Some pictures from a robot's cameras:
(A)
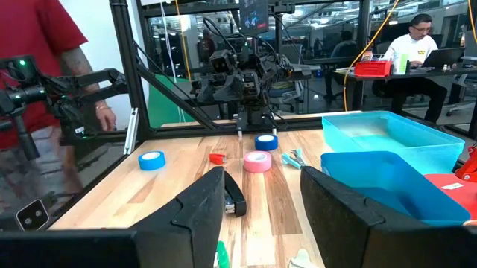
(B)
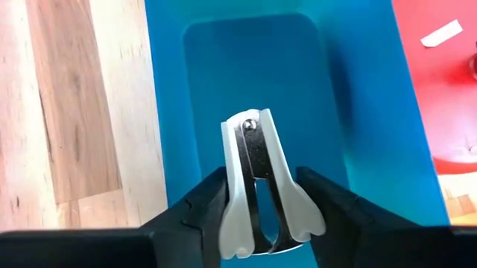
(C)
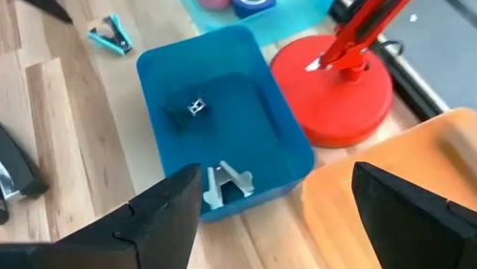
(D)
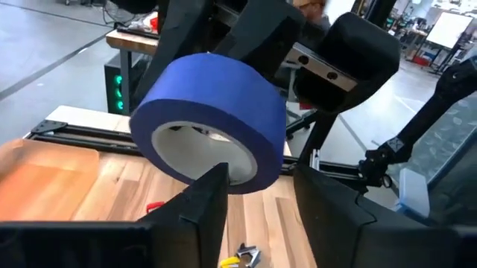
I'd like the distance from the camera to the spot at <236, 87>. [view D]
The depth is 8.2cm.

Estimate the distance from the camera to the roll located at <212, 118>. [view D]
Somewhere near 7.9cm.

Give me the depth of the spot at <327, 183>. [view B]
About 8.6cm from the camera.

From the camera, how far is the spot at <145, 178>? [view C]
33.5cm or so.

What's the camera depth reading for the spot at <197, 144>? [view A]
Somewhere near 71.5cm.

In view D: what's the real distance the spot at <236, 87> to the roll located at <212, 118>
Just about 1.4cm.

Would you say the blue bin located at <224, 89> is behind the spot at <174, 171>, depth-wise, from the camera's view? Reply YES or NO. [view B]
YES

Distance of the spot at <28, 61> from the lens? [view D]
I'd estimate 254.4cm.

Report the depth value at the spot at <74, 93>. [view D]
It's roughly 226.0cm from the lens.

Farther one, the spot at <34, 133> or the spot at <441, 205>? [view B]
The spot at <34, 133> is further away.

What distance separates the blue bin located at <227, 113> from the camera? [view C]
I'd estimate 36.4cm.

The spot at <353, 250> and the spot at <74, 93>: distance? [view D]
I get 275.4cm.

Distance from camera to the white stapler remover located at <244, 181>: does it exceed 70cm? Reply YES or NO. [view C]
NO

